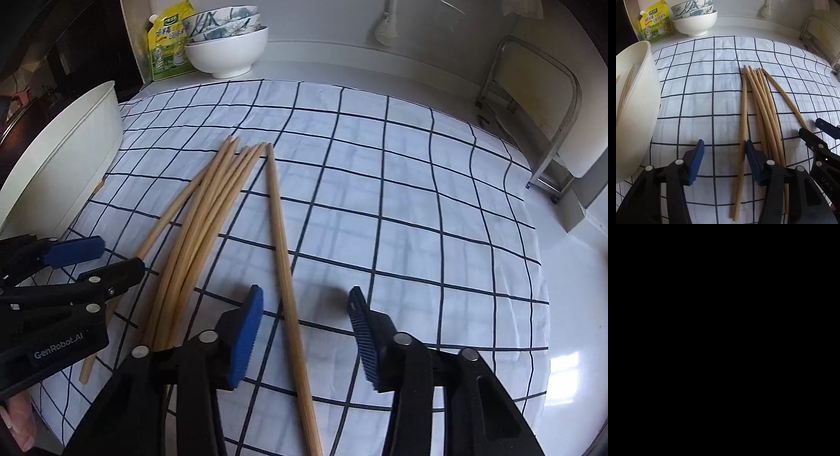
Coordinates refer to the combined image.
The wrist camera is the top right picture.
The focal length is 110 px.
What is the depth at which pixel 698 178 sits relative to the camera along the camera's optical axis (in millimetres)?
103

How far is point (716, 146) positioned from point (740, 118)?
0.156ft

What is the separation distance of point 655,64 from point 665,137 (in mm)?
182

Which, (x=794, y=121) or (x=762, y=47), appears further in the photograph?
(x=762, y=47)

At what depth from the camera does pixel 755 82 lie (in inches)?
6.34

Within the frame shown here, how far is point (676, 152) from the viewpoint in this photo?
0.12 metres

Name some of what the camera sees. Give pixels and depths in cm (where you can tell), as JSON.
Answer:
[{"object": "checked cloth", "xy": [697, 82], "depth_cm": 16.2}, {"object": "white tub", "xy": [639, 110], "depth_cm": 7.8}, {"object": "yellow-green pouch", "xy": [656, 24]}]

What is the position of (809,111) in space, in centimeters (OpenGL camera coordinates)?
(14.5, 0.2, -14.8)

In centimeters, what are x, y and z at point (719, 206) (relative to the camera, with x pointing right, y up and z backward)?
(-0.9, -11.2, -8.7)

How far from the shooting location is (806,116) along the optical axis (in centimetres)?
14.4

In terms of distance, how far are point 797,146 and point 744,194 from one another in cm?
9.8

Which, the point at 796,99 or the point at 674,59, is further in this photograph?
the point at 674,59

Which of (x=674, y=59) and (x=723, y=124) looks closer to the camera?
(x=723, y=124)

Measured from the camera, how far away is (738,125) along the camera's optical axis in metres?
0.13

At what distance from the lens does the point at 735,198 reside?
0.306 ft

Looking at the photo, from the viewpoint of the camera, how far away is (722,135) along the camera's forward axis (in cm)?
12.7

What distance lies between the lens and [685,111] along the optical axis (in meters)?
0.14

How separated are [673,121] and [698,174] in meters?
0.08
